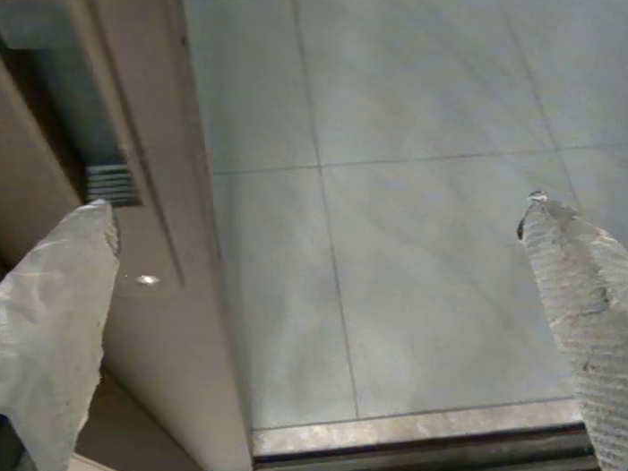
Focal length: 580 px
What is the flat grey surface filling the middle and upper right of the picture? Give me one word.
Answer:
Floor
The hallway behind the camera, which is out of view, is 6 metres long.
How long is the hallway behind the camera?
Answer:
6 metres
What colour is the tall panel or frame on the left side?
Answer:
It is a brownish colour.
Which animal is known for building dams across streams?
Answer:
Beavers are known for building dams across streams.
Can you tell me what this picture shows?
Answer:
A gripper's two worn, pale fingers reach in from the sides over a grey tiled floor, next to a brownish frame or panel on the left.
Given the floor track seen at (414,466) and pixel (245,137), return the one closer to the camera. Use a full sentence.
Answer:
In this photo, of the floor track seen at (414,466) and pixel (245,137), the one closer to the camera is the floor track seen at (414,466).
